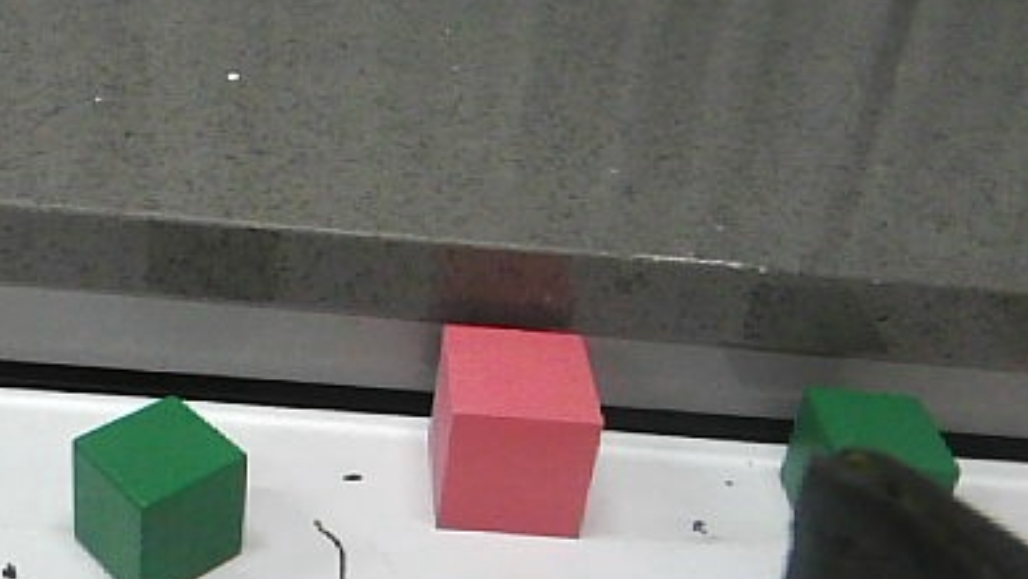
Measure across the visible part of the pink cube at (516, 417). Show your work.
Actual size ≈ 8.0 cm
Edge pixels: (508, 533), (523, 334)
Apparent size = √((523 − 508)² + (533 − 334)²) = 200 px
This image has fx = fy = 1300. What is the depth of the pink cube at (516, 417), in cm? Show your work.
Distance from the camera = focal length × actual size / apparent size = 1300 × 8.0 / 200 = 52.0 cm
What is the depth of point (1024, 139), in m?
0.696
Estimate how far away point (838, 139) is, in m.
0.672
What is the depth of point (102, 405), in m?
0.577
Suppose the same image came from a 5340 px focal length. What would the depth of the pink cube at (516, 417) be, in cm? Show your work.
Distance from the camera = focal length × actual size / apparent size = 5340 × 8.0 / 200 = 213.6 cm
